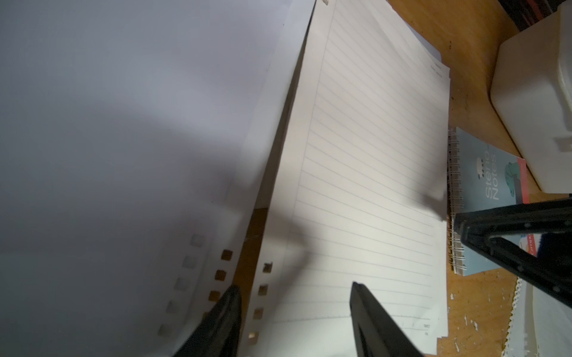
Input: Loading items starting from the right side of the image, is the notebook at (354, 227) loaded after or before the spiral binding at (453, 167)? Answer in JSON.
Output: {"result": "after"}
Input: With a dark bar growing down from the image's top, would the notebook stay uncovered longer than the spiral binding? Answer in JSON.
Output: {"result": "yes"}
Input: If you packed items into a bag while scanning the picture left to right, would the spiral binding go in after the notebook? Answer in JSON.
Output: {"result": "yes"}
